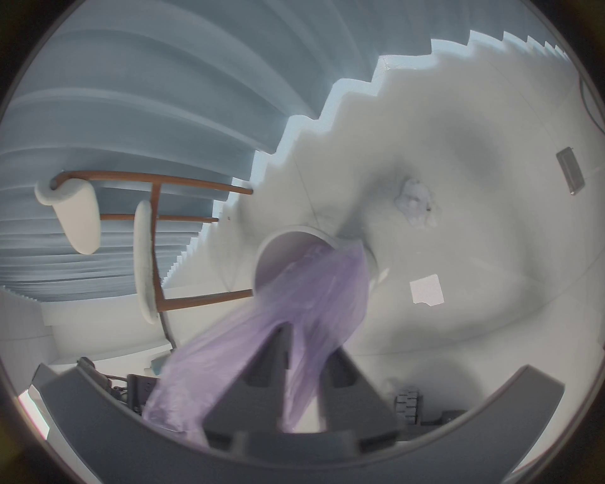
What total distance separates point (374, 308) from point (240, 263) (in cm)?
61.7

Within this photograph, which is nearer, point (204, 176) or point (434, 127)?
point (434, 127)

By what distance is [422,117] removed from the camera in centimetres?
29.1

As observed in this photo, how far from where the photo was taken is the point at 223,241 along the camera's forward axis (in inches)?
33.29

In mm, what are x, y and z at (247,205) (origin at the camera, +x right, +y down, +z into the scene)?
(-239, -164, 688)

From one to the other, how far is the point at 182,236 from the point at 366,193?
1.136 meters

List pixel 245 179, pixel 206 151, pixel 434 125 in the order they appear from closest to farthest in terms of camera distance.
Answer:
pixel 434 125 < pixel 206 151 < pixel 245 179

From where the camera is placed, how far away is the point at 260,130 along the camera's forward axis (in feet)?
1.549

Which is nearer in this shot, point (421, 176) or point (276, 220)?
point (421, 176)

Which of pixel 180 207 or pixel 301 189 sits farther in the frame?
pixel 180 207

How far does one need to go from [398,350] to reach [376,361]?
0.070m

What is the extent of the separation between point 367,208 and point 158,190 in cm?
63.5

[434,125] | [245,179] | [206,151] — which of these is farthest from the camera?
[245,179]

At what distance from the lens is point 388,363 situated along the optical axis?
13.30 inches

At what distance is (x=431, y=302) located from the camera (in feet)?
0.980

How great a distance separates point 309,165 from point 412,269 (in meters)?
0.406

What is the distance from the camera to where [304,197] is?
0.492 metres

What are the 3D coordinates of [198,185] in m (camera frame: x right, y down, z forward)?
(-0.377, -0.208, 0.516)

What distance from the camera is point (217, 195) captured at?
75.1 centimetres

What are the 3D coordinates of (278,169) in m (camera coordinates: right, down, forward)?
(-0.084, -0.260, 0.555)

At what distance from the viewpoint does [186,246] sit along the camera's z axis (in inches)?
46.39

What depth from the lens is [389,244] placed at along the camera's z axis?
363mm

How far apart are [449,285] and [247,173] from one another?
30.83 inches
